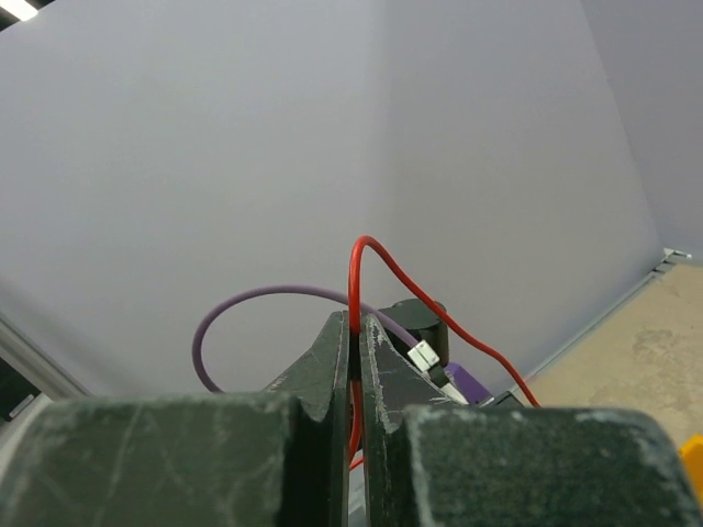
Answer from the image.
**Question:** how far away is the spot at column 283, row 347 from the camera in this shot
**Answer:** 75.7cm

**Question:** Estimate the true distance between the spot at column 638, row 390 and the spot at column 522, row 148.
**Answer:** 45.6cm

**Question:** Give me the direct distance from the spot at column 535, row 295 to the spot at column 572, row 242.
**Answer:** 13.1cm

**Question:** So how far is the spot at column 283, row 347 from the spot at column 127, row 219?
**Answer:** 32.2cm

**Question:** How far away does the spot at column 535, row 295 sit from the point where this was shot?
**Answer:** 87.2cm

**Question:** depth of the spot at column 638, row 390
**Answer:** 70.3cm

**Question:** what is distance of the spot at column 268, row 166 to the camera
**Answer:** 66.8cm

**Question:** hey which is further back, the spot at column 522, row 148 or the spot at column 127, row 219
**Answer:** The spot at column 522, row 148

